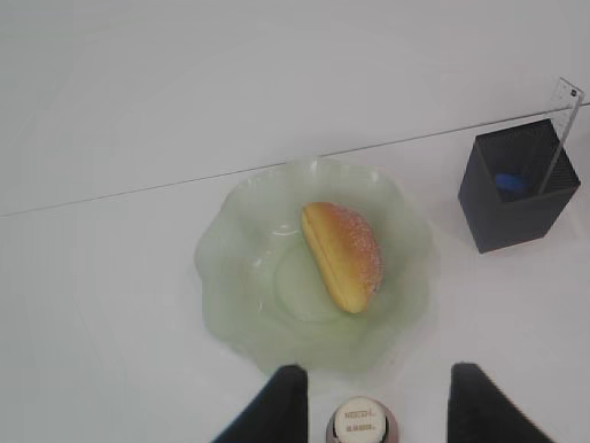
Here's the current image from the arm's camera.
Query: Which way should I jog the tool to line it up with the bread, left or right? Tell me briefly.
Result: Left!
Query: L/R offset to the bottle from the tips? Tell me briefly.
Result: I'd say 0.8 centimeters to the left.
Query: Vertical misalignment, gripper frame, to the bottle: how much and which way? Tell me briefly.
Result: 15.5 centimeters down in the tool frame.
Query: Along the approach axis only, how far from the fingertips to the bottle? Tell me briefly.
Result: Something like 18.5 centimeters.
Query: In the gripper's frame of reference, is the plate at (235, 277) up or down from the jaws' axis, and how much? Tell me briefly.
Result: Move 13.6 centimeters down.
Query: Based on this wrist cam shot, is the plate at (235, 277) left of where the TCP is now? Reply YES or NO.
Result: YES
